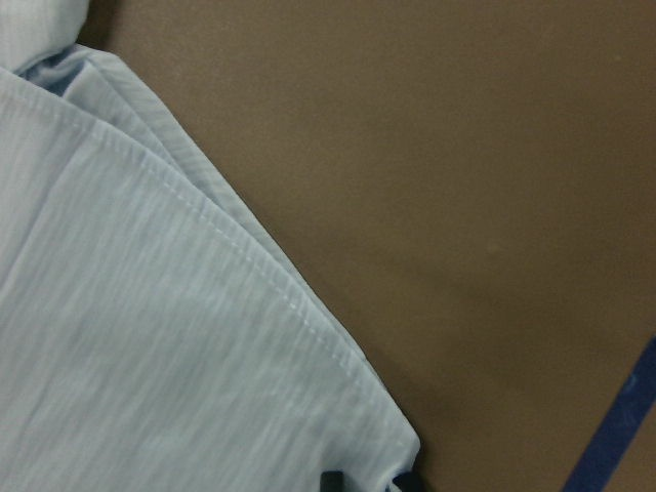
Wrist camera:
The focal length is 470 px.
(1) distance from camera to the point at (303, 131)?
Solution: I'd say 0.17 m.
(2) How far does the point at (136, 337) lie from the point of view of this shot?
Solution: About 0.17 m from the camera.
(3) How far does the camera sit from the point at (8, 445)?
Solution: Somewhere near 0.17 m.
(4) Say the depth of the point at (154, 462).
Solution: Roughly 0.16 m from the viewpoint.
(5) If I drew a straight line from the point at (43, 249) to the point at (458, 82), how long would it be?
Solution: Approximately 0.16 m.
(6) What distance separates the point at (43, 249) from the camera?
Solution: Estimated at 0.18 m.
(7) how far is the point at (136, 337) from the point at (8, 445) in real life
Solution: It comes to 0.06 m.
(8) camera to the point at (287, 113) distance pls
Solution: The camera is 0.17 m from the point at (287, 113).
